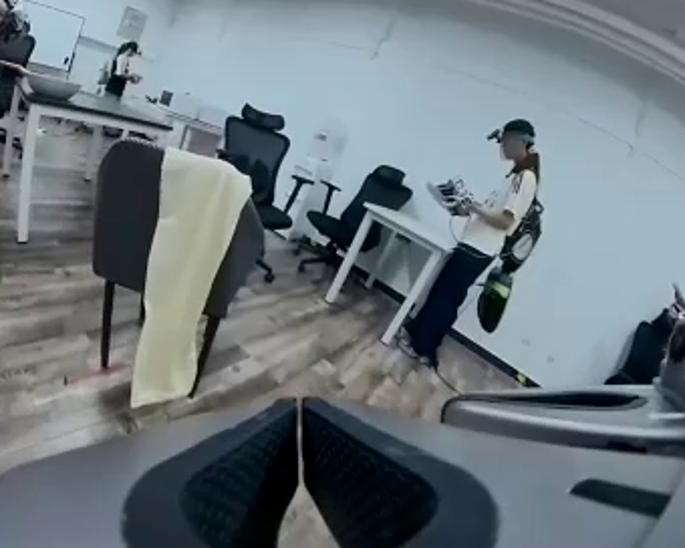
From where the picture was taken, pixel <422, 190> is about 2.594m away.
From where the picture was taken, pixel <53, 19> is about 2.172m away.
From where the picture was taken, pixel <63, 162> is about 2.024m away.
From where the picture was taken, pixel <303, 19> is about 2.857m away.
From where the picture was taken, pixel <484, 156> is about 2.350m away.
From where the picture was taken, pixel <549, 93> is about 2.067m away.
